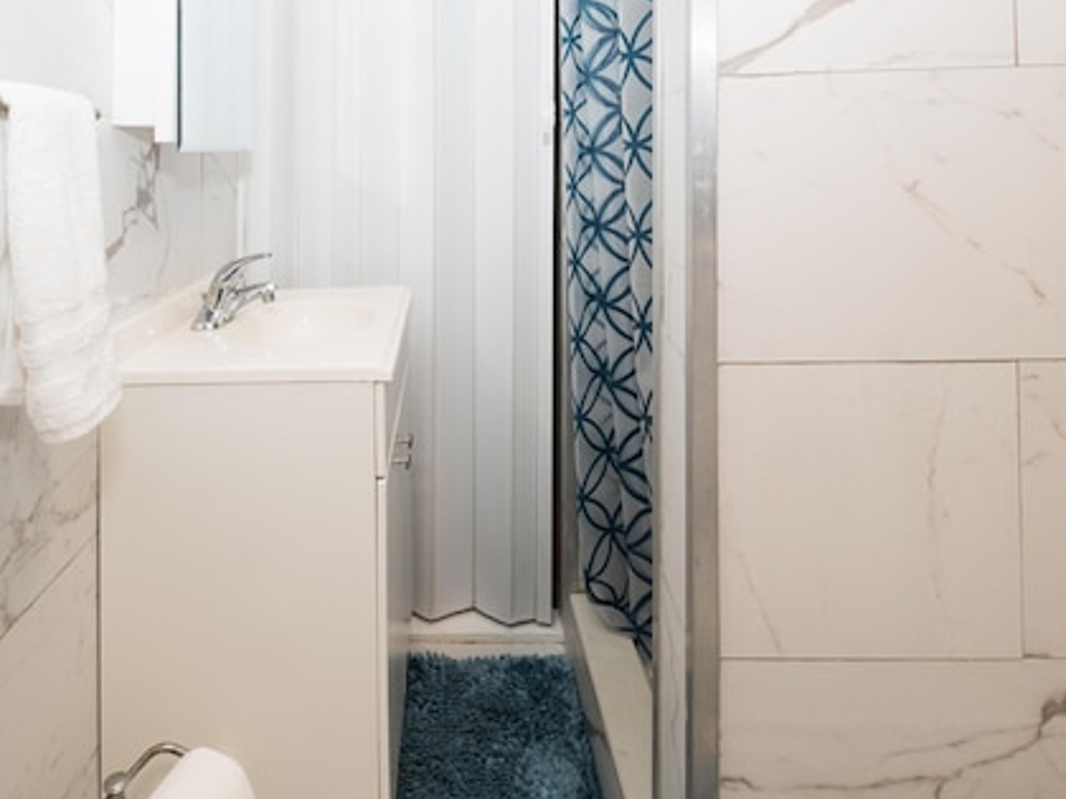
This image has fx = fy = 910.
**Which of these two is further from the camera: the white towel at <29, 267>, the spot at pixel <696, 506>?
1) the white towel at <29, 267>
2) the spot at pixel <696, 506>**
2

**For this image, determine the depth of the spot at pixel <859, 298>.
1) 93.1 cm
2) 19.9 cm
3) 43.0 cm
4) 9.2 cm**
1

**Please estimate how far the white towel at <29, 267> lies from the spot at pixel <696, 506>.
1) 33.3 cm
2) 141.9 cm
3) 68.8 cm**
3

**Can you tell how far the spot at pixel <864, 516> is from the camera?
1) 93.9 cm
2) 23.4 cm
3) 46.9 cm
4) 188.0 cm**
1

